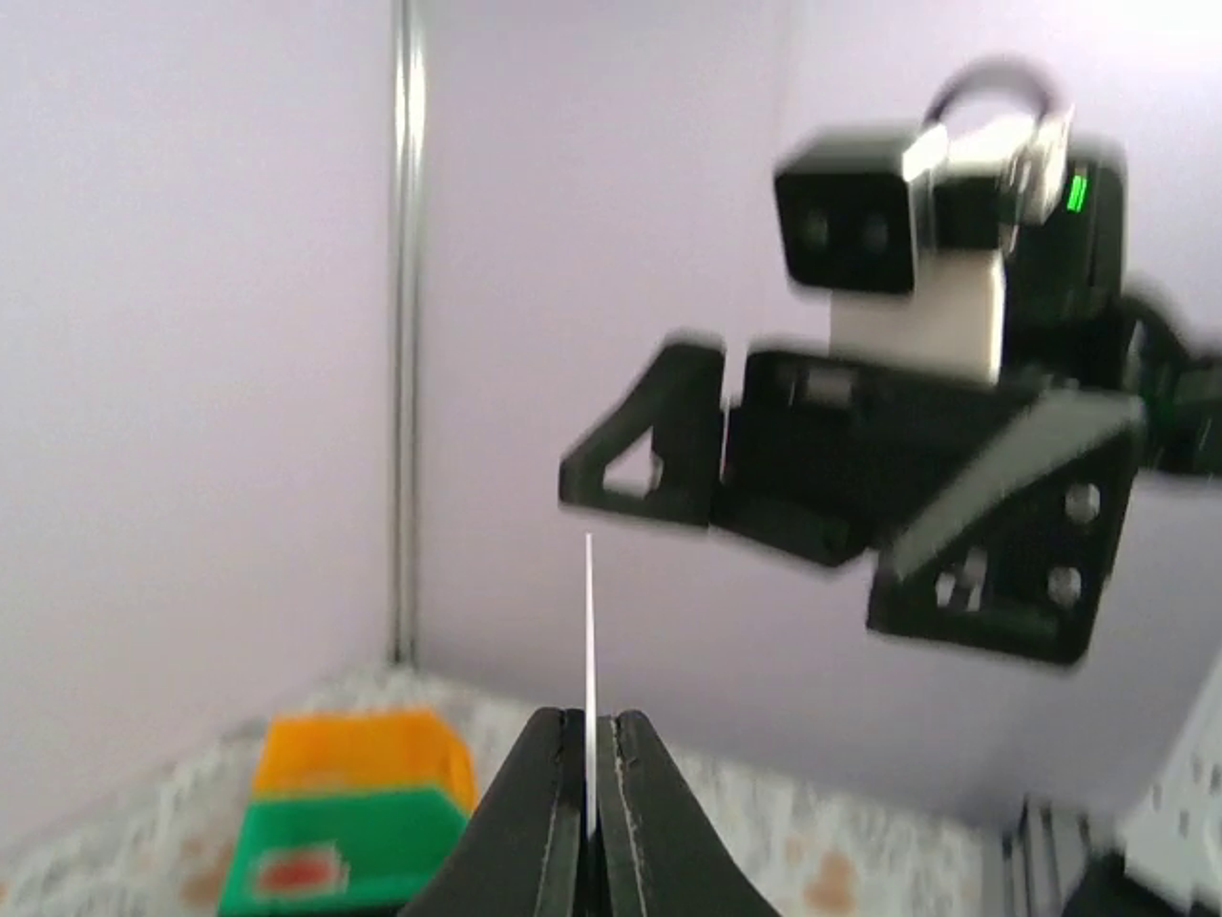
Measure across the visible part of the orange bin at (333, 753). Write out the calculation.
Real span ≈ 17.7 cm
Edge pixels: (264, 745), (469, 764)
Span in pixels = √((469 - 264)² + (764 - 745)²) = 206 px
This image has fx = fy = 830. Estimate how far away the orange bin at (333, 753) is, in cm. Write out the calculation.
Depth = focal length · real span / span in pixels = 830 · 17.7 / 206 = 71.3 cm
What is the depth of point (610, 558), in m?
0.94
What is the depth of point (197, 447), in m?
0.76
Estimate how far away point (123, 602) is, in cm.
71.6
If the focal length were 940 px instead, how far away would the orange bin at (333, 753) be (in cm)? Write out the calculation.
Depth = focal length · real span / span in pixels = 940 · 17.7 / 206 = 80.8 cm
